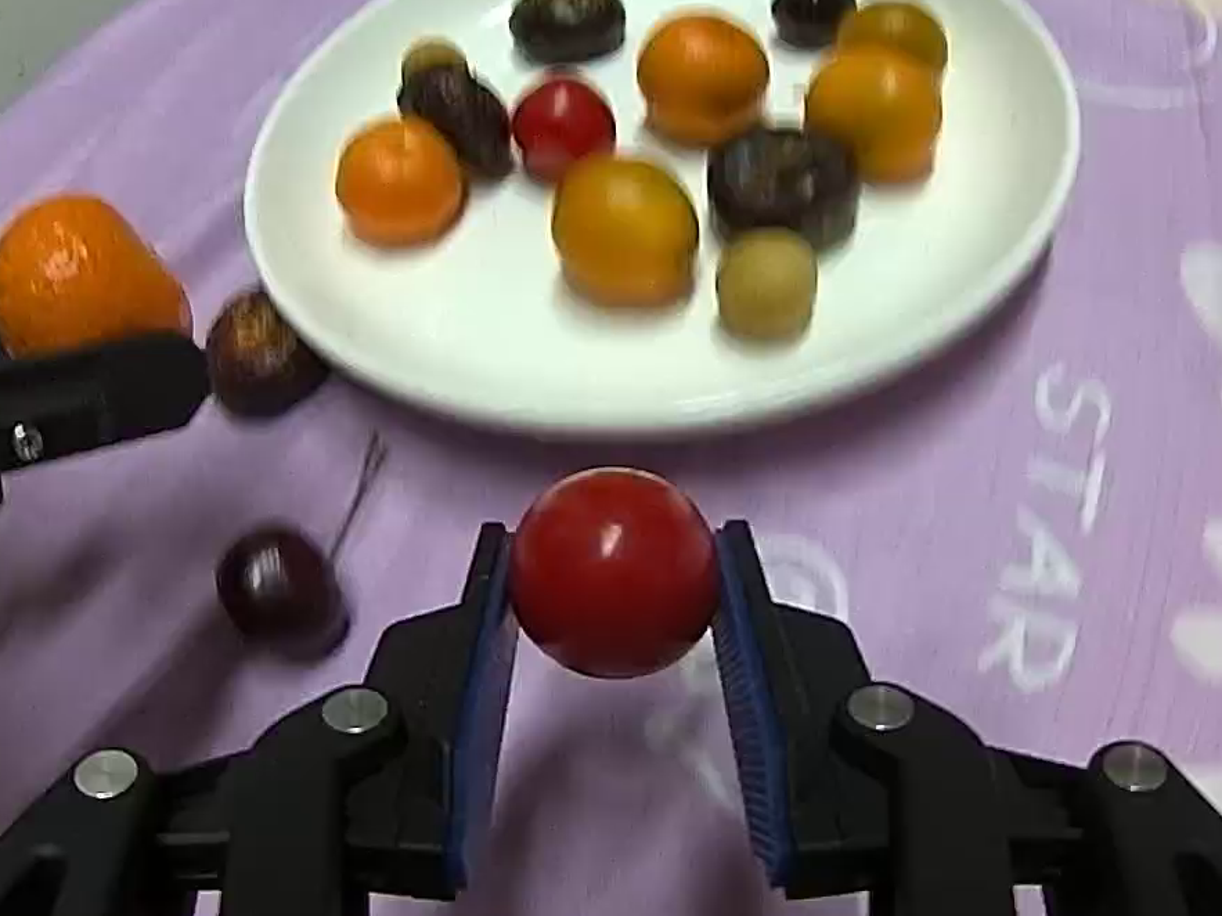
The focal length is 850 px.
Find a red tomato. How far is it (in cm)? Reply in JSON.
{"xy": [613, 556], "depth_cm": 9.9}
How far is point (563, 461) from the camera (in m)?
0.20
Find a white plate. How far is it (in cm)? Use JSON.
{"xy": [467, 325], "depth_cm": 22.8}
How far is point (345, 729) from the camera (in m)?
0.07
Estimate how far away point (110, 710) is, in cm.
16.8
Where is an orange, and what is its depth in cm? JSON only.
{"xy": [75, 276], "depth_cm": 12.4}
